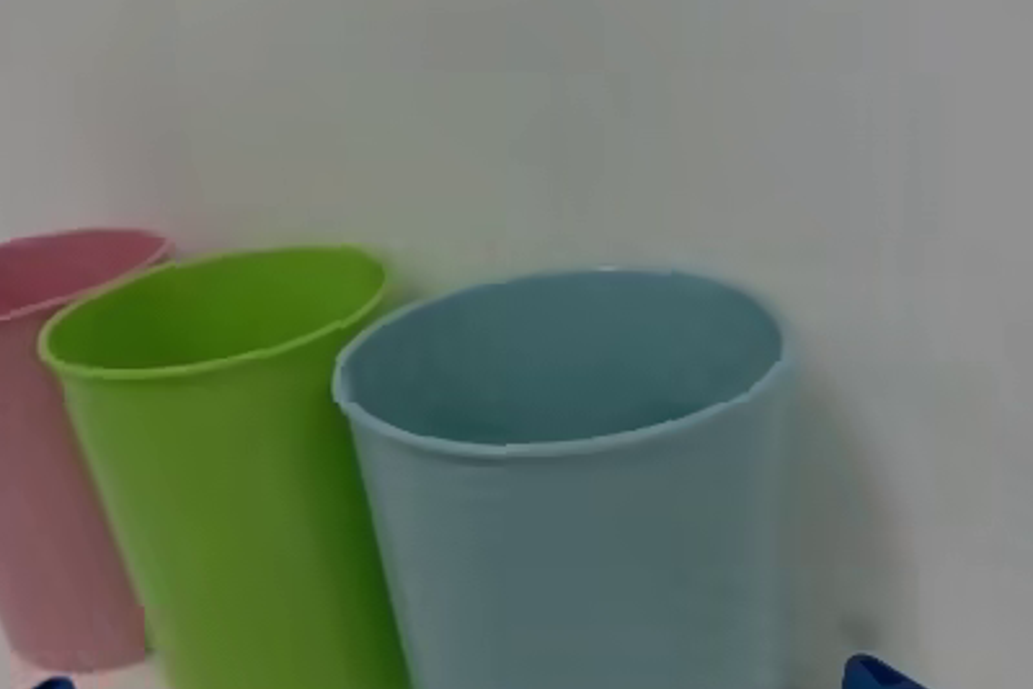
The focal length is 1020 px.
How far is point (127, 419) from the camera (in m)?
0.413
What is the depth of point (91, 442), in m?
0.436
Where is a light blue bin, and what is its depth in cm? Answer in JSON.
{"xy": [582, 538], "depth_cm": 31.5}
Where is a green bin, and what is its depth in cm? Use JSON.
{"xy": [213, 434], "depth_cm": 40.9}
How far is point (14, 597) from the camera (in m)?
0.573
